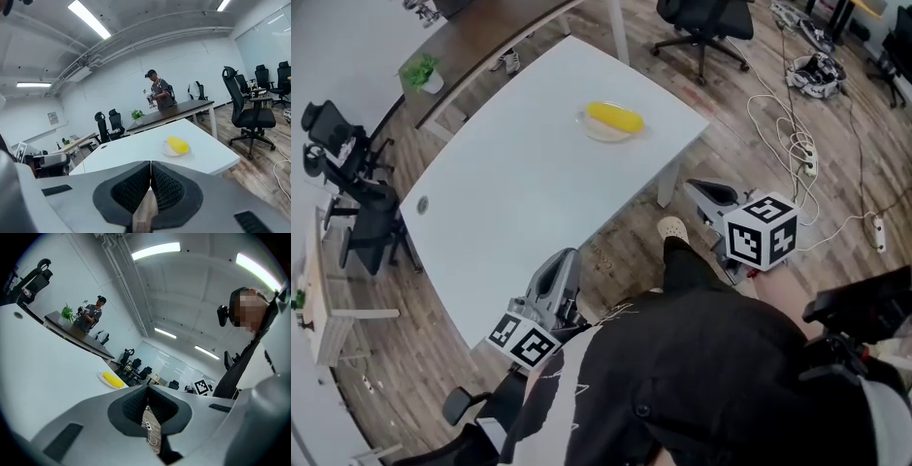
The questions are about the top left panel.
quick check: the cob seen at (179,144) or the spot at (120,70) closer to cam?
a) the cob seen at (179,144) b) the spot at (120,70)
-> a)
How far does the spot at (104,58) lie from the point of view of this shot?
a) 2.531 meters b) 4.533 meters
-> a)
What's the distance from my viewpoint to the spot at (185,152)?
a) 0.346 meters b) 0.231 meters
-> a)
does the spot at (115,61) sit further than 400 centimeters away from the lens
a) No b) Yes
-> a)
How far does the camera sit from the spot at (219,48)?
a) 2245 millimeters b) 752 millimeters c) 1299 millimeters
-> a)
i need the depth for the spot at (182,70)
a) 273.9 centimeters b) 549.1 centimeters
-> a)
